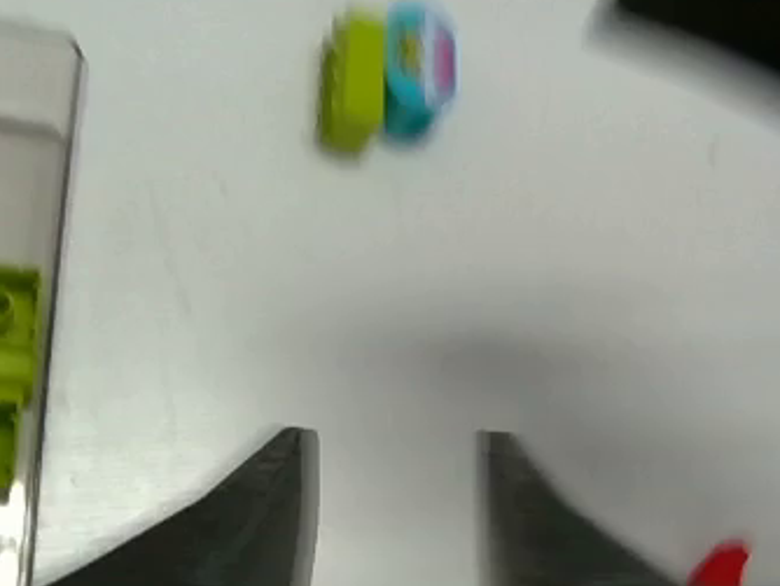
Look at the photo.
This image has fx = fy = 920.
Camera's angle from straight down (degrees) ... 33
